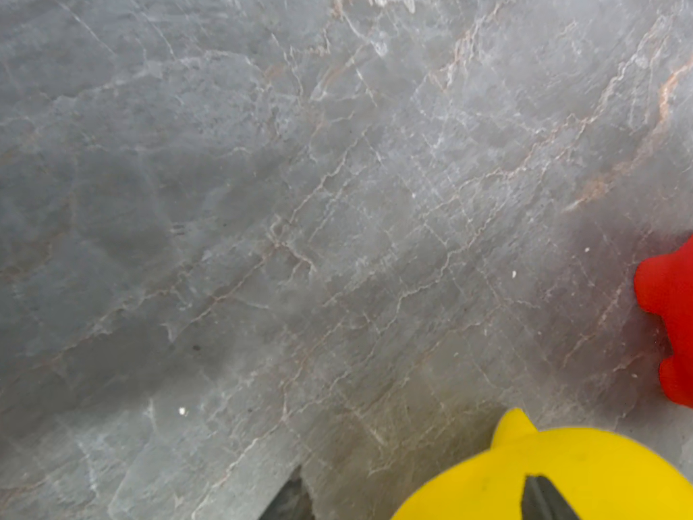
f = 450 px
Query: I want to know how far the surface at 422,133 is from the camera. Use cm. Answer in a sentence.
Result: The camera is 18.5 centimeters from the surface at 422,133.
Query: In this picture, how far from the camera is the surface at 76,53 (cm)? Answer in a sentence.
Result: The surface at 76,53 sits about 15.1 centimeters away.
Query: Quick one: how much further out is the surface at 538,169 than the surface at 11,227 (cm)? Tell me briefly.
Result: Around 5.8 centimeters, I think.
